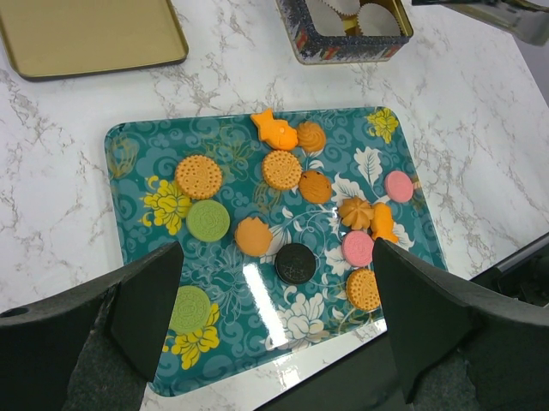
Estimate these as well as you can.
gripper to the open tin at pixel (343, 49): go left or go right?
right
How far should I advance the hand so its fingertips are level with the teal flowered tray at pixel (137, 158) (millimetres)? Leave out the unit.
177
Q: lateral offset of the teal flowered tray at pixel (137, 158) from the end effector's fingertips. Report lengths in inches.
left: 5.7
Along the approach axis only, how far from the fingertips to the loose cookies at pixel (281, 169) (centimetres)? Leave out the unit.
19.9
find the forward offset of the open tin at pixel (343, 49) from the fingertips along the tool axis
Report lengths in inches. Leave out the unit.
14.4
